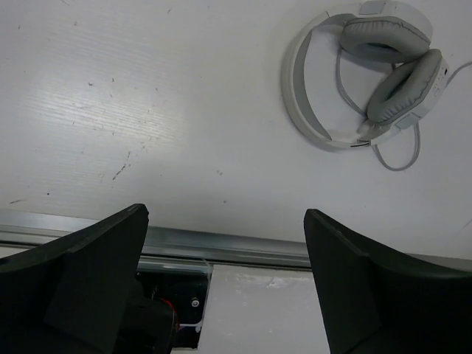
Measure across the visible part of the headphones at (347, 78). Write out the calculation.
Physical size ≈ 19.5 cm
Edge pixels: (286, 104), (429, 45)
Apparent size = √((429 - 286)² + (104 - 45)²) = 155 px
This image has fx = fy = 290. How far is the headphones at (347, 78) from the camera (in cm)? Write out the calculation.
Depth = focal length × physical size / apparent size = 290 × 19.5 / 155 = 36.5 cm
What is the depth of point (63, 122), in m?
0.336
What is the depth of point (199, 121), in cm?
37.8
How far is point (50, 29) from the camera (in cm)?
32.3
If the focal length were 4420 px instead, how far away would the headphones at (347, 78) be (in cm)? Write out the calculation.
Depth = focal length × physical size / apparent size = 4420 × 19.5 / 155 = 556.1 cm
